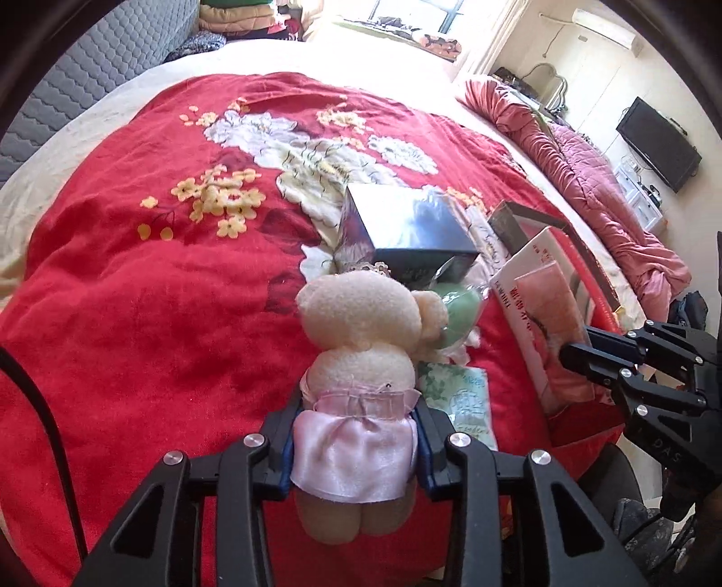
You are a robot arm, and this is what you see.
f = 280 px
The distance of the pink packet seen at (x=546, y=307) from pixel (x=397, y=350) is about 11.9 centimetres.
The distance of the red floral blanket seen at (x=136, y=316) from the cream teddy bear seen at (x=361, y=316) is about 14.1 centimetres.
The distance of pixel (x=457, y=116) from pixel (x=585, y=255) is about 59.0 centimetres.
